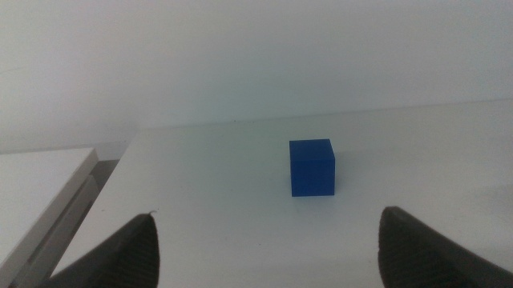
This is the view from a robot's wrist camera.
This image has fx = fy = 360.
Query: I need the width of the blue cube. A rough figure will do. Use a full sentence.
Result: The width across the blue cube works out to 5 cm.
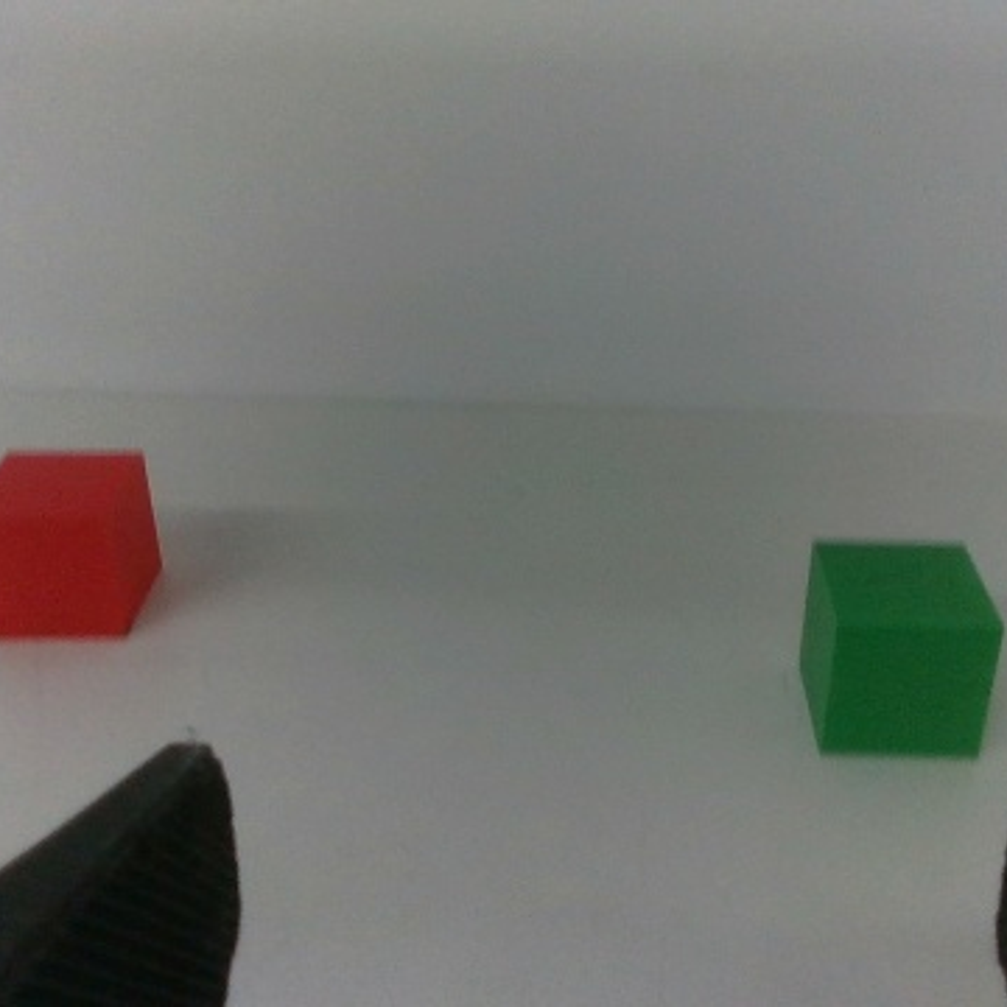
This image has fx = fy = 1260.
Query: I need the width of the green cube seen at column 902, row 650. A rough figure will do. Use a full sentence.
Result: The width across the green cube seen at column 902, row 650 works out to 6 cm.
